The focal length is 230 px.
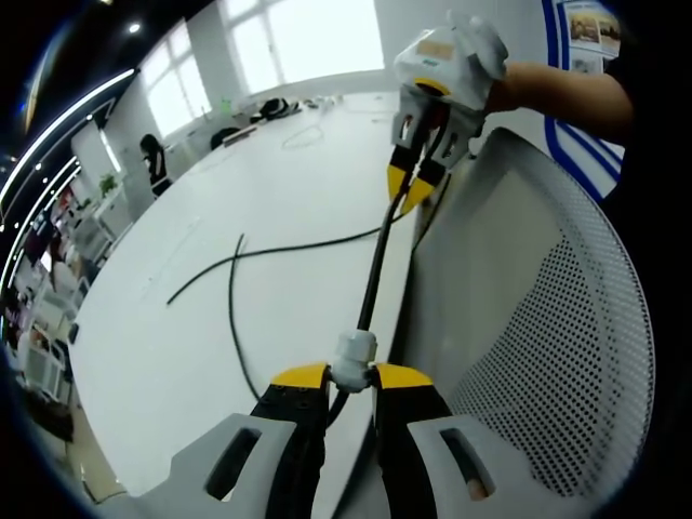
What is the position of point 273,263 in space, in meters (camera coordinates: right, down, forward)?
(-0.135, 0.003, 0.389)

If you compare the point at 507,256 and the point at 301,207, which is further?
the point at 301,207

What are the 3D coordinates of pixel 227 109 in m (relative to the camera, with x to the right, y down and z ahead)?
(-1.513, -1.892, 2.079)

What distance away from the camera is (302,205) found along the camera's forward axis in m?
0.49

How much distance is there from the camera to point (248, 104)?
1989mm

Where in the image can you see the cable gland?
(354, 360)

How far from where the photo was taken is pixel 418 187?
0.20 m

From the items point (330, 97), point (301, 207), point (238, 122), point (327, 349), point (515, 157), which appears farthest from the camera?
point (238, 122)

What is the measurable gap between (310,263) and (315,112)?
1189 mm

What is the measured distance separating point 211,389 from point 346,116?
1.17 m

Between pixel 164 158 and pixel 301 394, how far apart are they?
2.79 meters

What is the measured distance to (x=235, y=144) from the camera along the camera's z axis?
3.390ft

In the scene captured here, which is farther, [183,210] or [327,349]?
[183,210]

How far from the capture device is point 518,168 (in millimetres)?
155

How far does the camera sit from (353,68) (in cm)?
150.5

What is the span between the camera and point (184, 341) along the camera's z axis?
30.6 cm

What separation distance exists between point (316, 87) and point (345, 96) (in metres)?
0.56

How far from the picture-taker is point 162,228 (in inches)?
22.91
